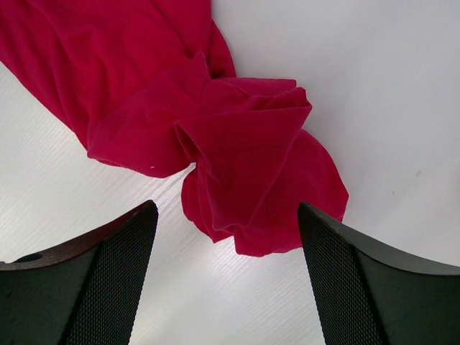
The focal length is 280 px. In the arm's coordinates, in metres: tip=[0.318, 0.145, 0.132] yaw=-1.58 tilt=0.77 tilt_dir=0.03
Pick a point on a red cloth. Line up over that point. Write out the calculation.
Red cloth: pixel (136, 73)
Where the gripper would land: (227, 198)
Offset right in the image ≈ -0.087 m
Offset up in the image ≈ 0.095 m
Image right, in the arm's axes = (cos(yaw), sin(yaw)) = (cos(-1.58), sin(-1.58)) = (-0.009, -1.000)
Image up, in the arm's axes = (-sin(yaw), cos(yaw)) = (1.000, -0.009)
Move = offset right × image right + offset up × image up = -0.087 × (-0.009, -1.000) + 0.095 × (1.000, -0.009) = (0.096, 0.086) m
Goal = tip + move = (0.318, 0.145) + (0.096, 0.086) = (0.414, 0.231) m
Length of the move = √(0.096² + 0.086²) = 0.129 m
Lined up before the move (within 0.02 m)? 0.129 ≥ 0.02, so no
